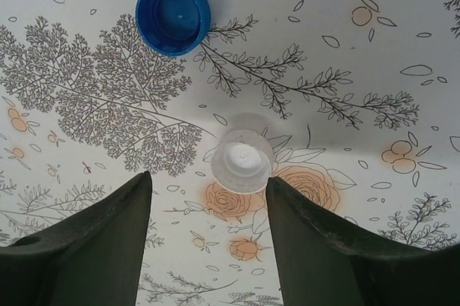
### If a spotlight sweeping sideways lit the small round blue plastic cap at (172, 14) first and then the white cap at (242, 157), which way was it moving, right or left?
right

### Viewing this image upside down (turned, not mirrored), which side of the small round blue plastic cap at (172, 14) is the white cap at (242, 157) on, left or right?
left

